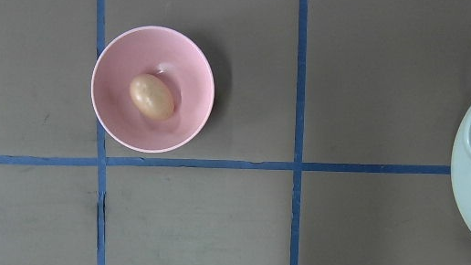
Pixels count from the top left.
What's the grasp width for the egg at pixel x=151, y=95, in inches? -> Around 2.3 in
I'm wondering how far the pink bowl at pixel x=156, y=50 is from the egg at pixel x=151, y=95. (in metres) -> Around 0.051 m
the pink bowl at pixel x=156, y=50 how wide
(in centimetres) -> Around 13.4 cm
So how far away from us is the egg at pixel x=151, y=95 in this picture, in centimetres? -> Around 49.3 cm
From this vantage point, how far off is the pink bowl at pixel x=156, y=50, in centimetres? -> Around 48.1 cm
